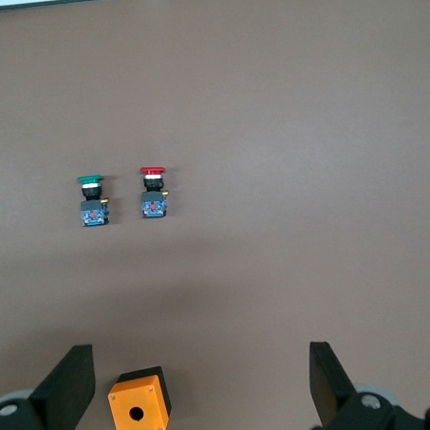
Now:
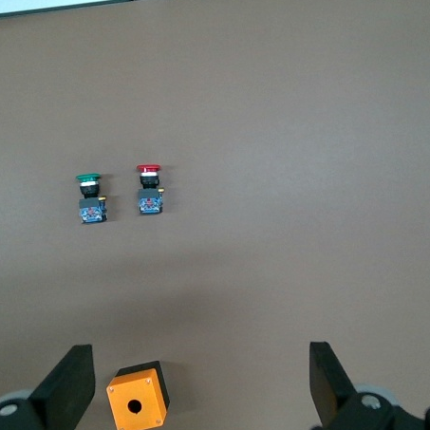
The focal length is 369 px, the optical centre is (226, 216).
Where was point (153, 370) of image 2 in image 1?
[155, 377]
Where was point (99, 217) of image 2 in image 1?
[101, 220]
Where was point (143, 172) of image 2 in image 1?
[147, 174]
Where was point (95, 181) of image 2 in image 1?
[97, 183]
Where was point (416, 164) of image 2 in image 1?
[427, 170]
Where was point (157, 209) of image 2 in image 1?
[160, 212]
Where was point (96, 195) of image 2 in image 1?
[98, 197]
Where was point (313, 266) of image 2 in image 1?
[320, 272]
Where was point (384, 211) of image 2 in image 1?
[394, 217]
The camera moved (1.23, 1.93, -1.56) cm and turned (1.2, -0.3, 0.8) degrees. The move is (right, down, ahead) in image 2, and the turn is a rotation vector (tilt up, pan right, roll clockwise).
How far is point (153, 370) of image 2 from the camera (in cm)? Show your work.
In image 1: (155, 377)
Lens distortion: small
Corrected for the turn = (155, 377) rotated by (-1.2, 0.3, -0.8) degrees = (159, 387)
Disparity in y = 387 − 370 = 17 px
Pixels from centre = 387 − 216 = 171 px
Depth = (focal length × move down − pixels from centre × move ahead) ÷ disparity = (369 × 1.93 − 171 × (-1.56)) ÷ 17 = (712.17 − (-266.76)) ÷ 17 = 978.93 ÷ 17 = 57.6 cm
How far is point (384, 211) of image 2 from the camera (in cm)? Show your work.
In image 1: (394, 217)
Lens distortion: small
Corrected for the turn = (394, 217) rotated by (-1.2, 0.3, -0.8) degrees = (396, 222)
Disparity in x = 396 − 384 = 12 px
Pixels from centre = 396 − 226 = 170 px
Depth = (focal length × move right − pixels from centre × move ahead) ÷ disparity = (369 × 1.23 − 170 × (-1.56)) ÷ 12 = (453.87 − (-265.2)) ÷ 12 = 719.07 ÷ 12 = 59.9 cm
